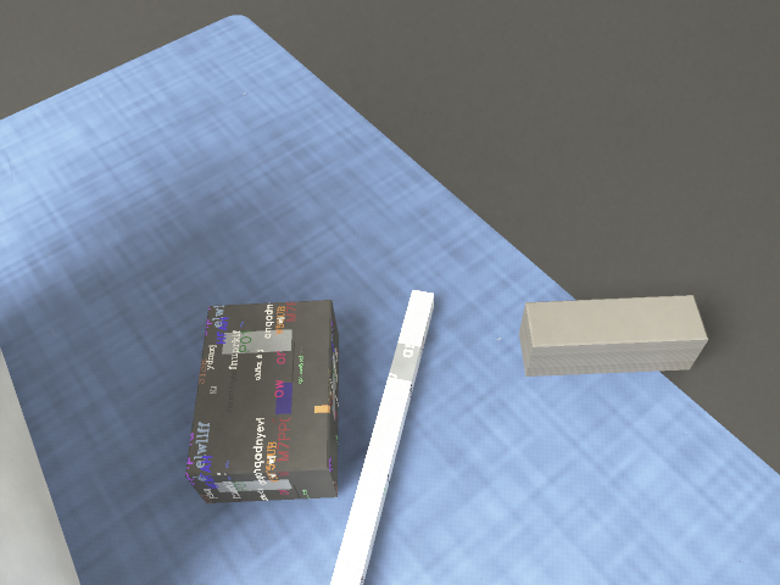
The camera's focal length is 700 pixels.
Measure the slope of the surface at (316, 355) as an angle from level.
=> 0 deg
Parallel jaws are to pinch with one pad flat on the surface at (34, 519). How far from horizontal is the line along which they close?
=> 0 deg
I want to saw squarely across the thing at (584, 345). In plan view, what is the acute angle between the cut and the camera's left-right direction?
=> 88 deg
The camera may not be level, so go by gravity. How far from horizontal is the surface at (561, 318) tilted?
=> 0 deg
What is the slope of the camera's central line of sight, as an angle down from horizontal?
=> 55 deg
